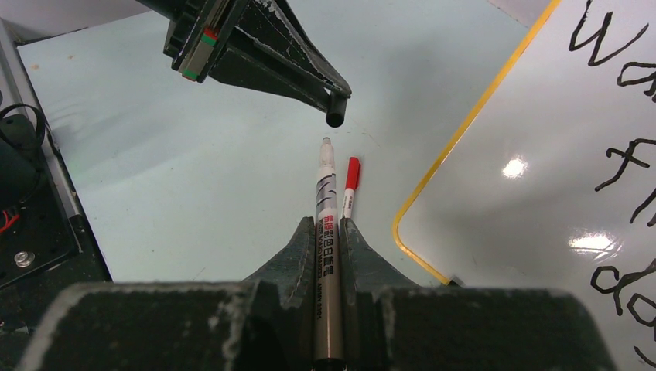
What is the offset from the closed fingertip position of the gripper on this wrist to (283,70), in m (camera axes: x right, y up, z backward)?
(-0.027, 0.084, -0.043)

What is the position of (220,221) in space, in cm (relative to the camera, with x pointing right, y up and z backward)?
(-11.2, -3.5, -33.7)

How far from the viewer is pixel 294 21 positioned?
0.21 m

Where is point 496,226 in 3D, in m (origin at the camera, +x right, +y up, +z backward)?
(0.140, -0.034, -0.279)

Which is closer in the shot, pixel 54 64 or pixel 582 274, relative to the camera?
pixel 582 274

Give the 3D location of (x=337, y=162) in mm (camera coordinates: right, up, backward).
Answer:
(8, 28, -389)

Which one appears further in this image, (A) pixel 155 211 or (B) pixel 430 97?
(B) pixel 430 97

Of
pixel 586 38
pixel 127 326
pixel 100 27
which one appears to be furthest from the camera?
pixel 100 27

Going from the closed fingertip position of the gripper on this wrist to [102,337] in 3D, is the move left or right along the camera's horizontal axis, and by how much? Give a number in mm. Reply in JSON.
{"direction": "left", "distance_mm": 21}

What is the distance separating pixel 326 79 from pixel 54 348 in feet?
0.62

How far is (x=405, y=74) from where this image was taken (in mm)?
479

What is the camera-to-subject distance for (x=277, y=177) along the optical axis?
0.37 m

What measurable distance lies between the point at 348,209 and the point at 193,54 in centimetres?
21.6

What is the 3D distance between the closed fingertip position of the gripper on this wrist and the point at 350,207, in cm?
20.0

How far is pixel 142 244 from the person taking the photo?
319 mm

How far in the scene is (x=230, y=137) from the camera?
394mm

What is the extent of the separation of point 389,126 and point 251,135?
17.2 centimetres

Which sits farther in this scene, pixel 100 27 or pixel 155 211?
pixel 100 27

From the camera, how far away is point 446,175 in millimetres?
292

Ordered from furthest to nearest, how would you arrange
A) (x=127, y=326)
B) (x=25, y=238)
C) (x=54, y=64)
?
(x=54, y=64)
(x=25, y=238)
(x=127, y=326)

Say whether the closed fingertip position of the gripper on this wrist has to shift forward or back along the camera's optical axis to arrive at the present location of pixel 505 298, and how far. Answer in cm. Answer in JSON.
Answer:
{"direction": "back", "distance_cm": 11.6}

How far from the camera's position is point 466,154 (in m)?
0.28

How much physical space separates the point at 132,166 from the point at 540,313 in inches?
16.12

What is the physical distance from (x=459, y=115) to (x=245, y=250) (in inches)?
12.79

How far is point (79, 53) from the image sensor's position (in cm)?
44.8

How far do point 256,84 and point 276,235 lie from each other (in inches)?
7.03

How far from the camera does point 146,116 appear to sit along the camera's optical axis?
40.1 centimetres
